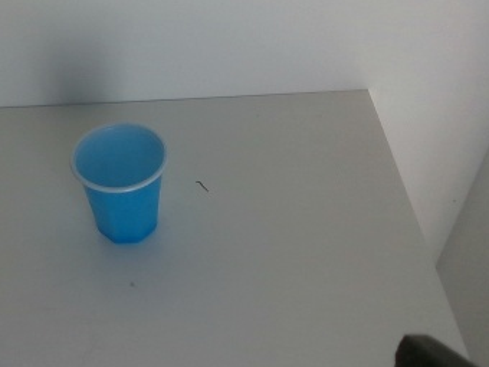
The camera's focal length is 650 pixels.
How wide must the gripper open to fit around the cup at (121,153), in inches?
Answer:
2 in or so.
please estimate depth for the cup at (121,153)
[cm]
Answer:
It's roughly 50 cm from the lens.
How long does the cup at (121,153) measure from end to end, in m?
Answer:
Around 0.09 m, longest side.
